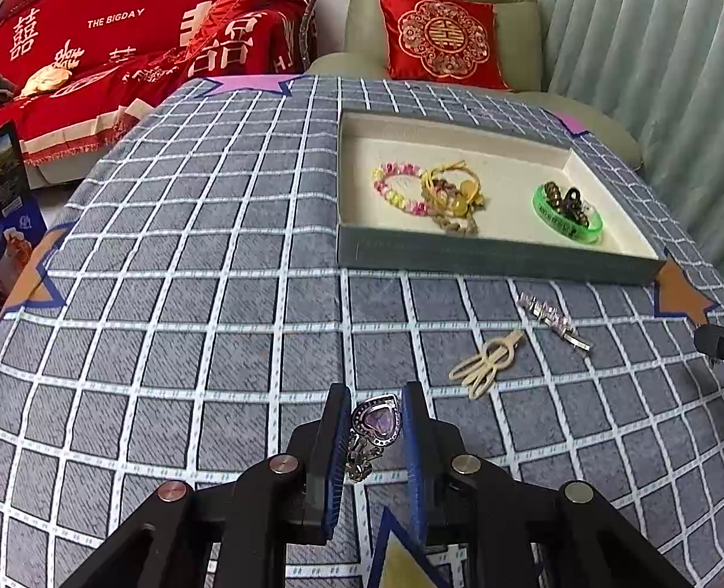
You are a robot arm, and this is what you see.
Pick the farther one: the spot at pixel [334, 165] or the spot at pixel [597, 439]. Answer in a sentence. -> The more distant is the spot at pixel [334, 165].
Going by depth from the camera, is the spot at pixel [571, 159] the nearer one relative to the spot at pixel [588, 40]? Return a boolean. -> true
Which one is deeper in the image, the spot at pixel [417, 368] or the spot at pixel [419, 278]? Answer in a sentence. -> The spot at pixel [419, 278] lies farther out.
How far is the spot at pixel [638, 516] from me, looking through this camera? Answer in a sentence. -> It's roughly 136 millimeters from the lens.
